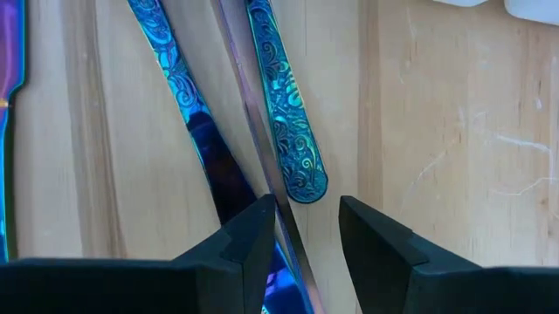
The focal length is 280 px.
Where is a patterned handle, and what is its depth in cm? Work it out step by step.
Location: (300, 160)
Endpoints: (267, 105), (300, 95)
Span in pixels = sqrt((300 - 267)**2 + (105 - 95)**2) = 34 px
Real span ~ 1.4 cm
Depth = focal length * real span / span in pixels = 280 * 1.4 / 34 = 11.5 cm
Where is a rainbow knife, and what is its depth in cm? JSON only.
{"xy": [16, 20], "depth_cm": 10.6}
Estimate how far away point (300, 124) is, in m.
0.12
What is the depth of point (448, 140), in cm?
12.8
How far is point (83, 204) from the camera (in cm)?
11.1
